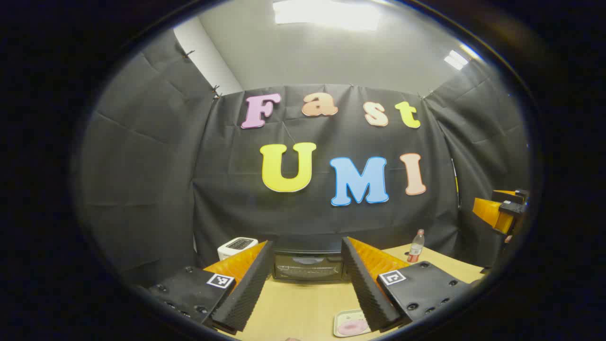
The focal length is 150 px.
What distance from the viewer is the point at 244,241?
644 millimetres

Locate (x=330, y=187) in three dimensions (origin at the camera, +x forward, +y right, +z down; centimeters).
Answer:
(86.9, 15.8, 9.7)

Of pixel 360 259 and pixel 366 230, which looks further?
pixel 366 230

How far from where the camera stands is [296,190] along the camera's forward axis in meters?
0.863

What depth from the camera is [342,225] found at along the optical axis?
817 mm

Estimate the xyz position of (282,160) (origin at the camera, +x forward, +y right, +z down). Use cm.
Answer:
(92.7, -13.2, -9.1)

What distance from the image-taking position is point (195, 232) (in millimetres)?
798

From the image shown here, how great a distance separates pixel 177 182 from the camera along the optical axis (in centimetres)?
69.5

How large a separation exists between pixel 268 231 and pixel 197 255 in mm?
649

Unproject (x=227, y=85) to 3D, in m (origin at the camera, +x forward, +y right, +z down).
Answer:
(1.898, -1.275, -1.686)

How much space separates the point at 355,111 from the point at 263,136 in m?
0.698

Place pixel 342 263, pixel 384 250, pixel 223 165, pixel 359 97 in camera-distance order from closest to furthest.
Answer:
pixel 342 263 → pixel 384 250 → pixel 223 165 → pixel 359 97

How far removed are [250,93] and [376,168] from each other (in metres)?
1.255

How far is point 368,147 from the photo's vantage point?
0.916m

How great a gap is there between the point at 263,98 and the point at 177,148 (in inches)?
31.52

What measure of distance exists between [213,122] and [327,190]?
41.80 inches

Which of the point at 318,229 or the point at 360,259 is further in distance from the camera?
the point at 318,229

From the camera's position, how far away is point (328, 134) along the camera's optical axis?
3.139 feet

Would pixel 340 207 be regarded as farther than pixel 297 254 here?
Yes

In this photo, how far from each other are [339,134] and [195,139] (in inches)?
41.27

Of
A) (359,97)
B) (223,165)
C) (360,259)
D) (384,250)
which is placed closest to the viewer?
(360,259)

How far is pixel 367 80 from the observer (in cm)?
193.9

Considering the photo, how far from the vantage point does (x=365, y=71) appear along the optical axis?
1.771m
